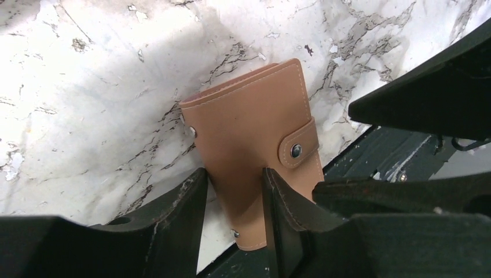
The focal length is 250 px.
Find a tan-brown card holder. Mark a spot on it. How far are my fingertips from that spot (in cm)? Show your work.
Where the fingertips would meet: pixel (235, 173), depth ≈ 14.9 cm
Tan-brown card holder: pixel (249, 133), depth ≈ 13.7 cm
Ahead = object depth - fingertip depth = 13.7 - 14.9 = -1.2 cm
Right of the fingertips ≈ 0.8 cm
Down from the fingertips ≈ -2.3 cm
Straight-line distance = √(ahead² + right² + down²) = √((-1.2)² + 0.8² + (-2.3)²) = 2.7 cm
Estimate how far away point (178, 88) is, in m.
0.14
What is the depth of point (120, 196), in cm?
13.0
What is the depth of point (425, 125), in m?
0.14
